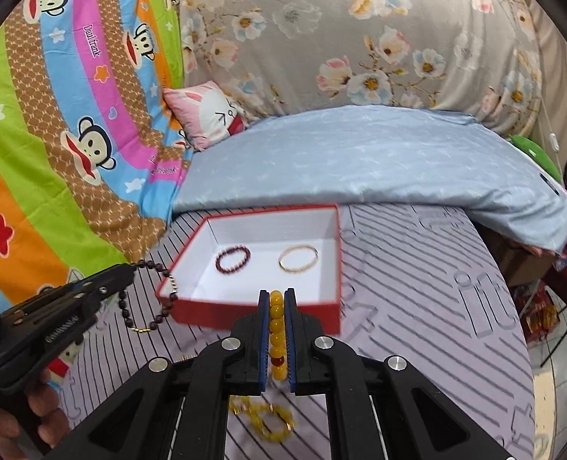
1. Distance of the surface at (x=199, y=60) from the lens?
95.0 cm
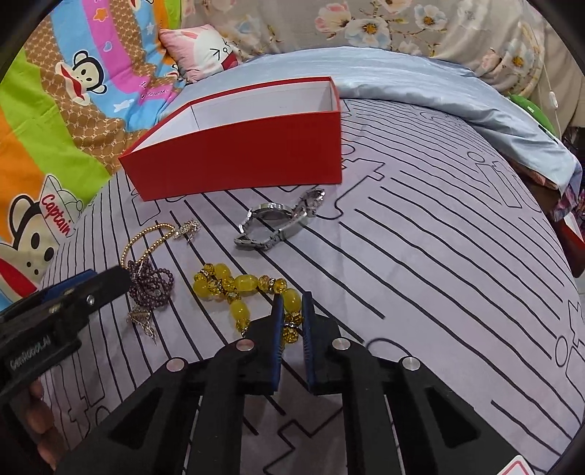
2. Distance of the box located at (x=238, y=161) from the lens?
17.9 cm
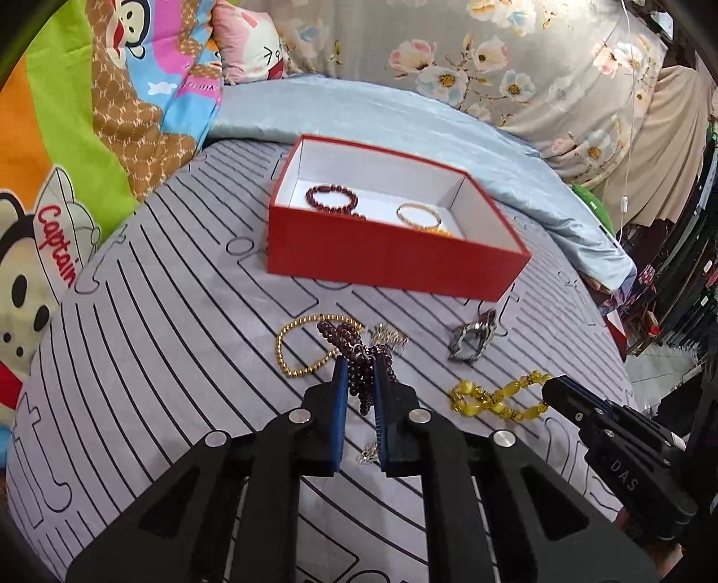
3. Distance of the red box located at (x=395, y=265) from the lens?
21.8 cm
